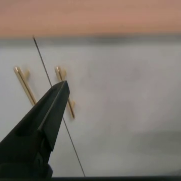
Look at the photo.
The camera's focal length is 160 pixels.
1. Work out whether point 96,105 or point 58,174 is the more distant one. Answer in JSON.
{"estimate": "point 58,174"}
2. How much greater is the camera distance to point 92,134 than to the cabinet fronts at pixel 132,100? (in m) Answer in JSON.
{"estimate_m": 0.108}
3. Let me know the depth of point 173,162. (in m) Answer in JSON.
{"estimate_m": 0.580}
4. how far past point 87,44 is point 75,99, depth-wise
(in m) Answer in JSON.
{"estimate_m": 0.101}
5. What's the camera's distance to point 81,117? (in m) Answer in JSON.
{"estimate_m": 0.448}
6. Can you estimate how far point 87,44 is from the cabinet fronts at pixel 132,100? (in m) Answer in JSON.
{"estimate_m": 0.175}
